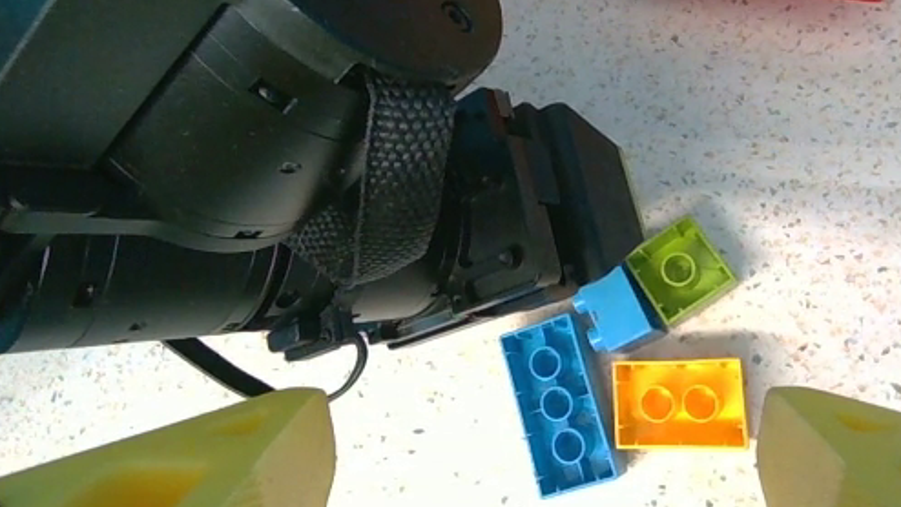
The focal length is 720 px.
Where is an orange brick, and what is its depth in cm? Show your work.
Position in the image: (677, 403)
Endpoints: (615, 405), (744, 402)
Span in pixels = √((744 - 615)² + (405 - 402)²) = 129 px
Real span ≈ 4.8 cm
Depth = focal length · real span / span in pixels = 720 · 4.8 / 129 = 26.8 cm
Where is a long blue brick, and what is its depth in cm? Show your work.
Position in the image: (562, 403)
Endpoints: (541, 323), (584, 485)
Span in pixels = √((584 - 541)² + (485 - 323)²) = 168 px
Real span ≈ 6.4 cm
Depth = focal length · real span / span in pixels = 720 · 6.4 / 168 = 27.4 cm
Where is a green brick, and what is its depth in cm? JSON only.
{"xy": [683, 270], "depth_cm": 28.0}
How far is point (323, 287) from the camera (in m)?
0.180
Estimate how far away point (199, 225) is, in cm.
11.9
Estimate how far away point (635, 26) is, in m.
0.337
